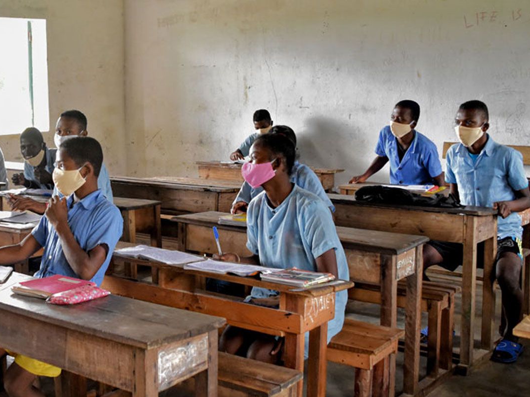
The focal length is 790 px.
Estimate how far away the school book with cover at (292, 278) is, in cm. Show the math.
Endpoints: (261, 271), (334, 280)
Physical span ≈ 25.5 cm
Apparent span = √((334 - 261)² + (280 - 271)²) = 74 px
Depth = focal length × physical span / apparent span = 790 × 25.5 / 74 = 272.2 cm
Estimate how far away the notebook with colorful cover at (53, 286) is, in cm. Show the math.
Endpoints: (14, 294), (88, 281)
Physical span ≈ 23.7 cm
Apparent span = √((88 - 14)² + (294 - 281)²) = 75 px
Depth = focal length × physical span / apparent span = 790 × 23.7 / 75 = 249.6 cm
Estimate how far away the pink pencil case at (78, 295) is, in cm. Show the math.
Endpoints: (49, 303), (103, 289)
Physical span ≈ 17.1 cm
Apparent span = √((103 - 49)² + (303 - 289)²) = 56 px
Depth = focal length × physical span / apparent span = 790 × 17.1 / 56 = 241.2 cm
